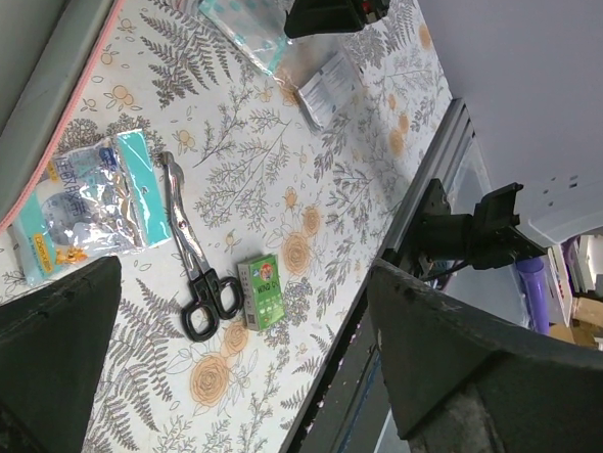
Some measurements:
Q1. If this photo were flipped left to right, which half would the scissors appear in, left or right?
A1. right

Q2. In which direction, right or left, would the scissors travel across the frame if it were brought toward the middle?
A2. right

